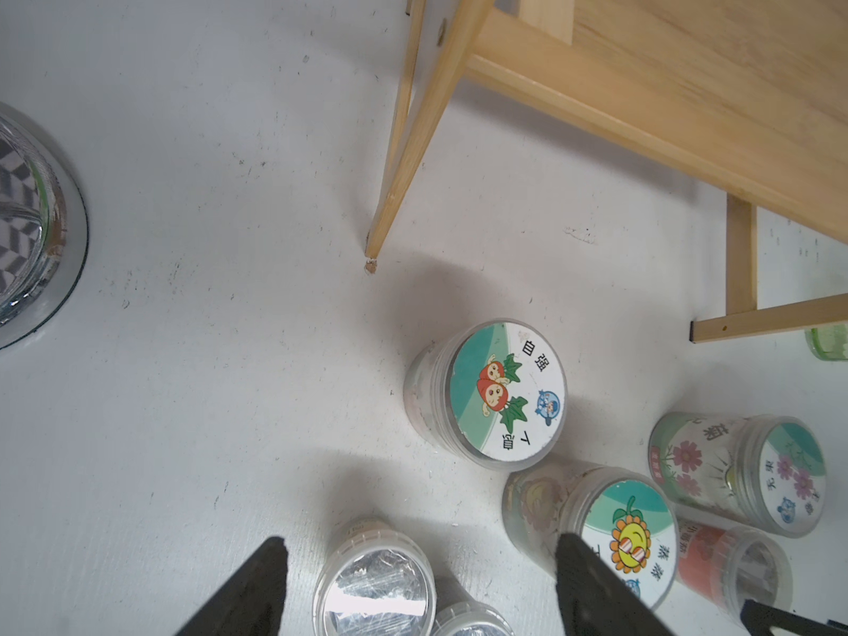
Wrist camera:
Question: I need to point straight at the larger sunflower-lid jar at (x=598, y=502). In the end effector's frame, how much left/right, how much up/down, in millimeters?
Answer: right 117; down 92

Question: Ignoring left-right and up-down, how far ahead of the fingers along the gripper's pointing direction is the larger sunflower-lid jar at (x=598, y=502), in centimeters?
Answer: 9.1

